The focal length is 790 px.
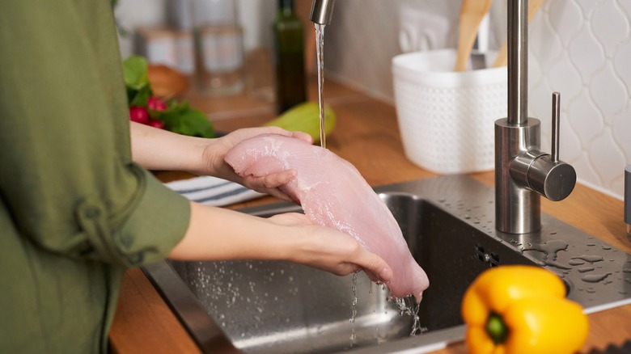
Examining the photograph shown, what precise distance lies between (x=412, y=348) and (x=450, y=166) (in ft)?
1.96

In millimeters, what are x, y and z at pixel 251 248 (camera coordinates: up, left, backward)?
(-70, 62, -780)

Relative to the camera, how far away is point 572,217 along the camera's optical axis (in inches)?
45.4

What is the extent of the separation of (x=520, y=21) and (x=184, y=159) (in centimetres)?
48

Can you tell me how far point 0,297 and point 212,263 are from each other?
47 cm

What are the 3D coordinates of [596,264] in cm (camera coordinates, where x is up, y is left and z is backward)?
(-11, -35, -98)

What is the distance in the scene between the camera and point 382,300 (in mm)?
1270

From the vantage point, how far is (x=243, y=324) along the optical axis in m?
1.20

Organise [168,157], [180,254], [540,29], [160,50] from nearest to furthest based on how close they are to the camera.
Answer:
[180,254] → [168,157] → [540,29] → [160,50]

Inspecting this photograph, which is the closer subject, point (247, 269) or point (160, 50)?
point (247, 269)

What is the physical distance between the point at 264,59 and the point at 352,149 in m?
0.81

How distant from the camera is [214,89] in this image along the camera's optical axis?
2.11 metres

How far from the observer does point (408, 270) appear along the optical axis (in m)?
1.02

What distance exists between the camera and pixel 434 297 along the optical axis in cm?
122

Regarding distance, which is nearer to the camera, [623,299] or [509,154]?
[623,299]

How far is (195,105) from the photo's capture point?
2.01m

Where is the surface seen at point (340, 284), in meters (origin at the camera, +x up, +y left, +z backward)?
(-0.17, -0.04, -1.26)

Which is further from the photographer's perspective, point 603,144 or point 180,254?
point 603,144

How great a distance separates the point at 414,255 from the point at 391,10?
76cm

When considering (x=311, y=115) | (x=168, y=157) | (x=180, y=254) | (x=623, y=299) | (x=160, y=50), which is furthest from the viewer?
(x=160, y=50)

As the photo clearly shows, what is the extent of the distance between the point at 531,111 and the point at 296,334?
0.56m

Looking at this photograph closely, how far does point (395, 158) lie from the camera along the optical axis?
1.49 metres

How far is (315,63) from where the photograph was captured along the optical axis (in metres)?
2.19
